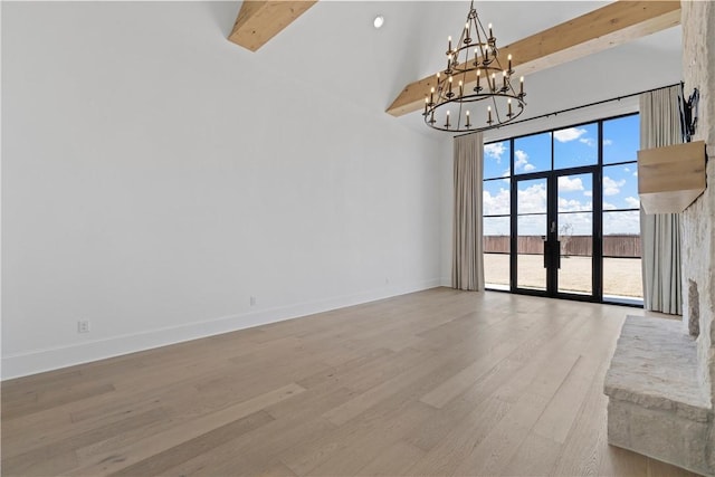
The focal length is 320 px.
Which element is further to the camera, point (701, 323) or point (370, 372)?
point (370, 372)

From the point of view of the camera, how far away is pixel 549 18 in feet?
14.2

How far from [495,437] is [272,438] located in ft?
4.08

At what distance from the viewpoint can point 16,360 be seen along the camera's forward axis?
261cm

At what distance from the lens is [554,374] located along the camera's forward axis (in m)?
2.61

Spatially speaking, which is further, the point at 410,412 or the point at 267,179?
the point at 267,179

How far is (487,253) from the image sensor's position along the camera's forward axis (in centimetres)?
686

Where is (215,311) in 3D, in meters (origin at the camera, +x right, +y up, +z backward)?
(-1.66, -0.85, -3.76)

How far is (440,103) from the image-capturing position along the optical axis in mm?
3307

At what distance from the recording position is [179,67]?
347 centimetres

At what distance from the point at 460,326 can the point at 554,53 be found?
360cm

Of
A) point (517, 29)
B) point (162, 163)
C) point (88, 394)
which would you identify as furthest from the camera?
point (517, 29)

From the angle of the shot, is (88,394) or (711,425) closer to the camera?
(711,425)

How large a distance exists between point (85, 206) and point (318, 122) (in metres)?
3.10

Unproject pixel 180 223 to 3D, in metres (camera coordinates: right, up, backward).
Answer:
(-1.92, 0.16, -3.50)

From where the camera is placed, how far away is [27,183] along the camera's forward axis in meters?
2.66

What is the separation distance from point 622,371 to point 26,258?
4.44 metres

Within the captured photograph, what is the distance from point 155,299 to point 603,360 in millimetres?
4343

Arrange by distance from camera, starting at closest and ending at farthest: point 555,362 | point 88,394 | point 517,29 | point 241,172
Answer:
point 88,394, point 555,362, point 241,172, point 517,29

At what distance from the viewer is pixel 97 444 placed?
177 centimetres

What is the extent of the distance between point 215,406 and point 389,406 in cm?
116

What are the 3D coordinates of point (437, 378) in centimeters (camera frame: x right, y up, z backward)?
(63, -111, -256)

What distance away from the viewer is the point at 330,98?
5051mm
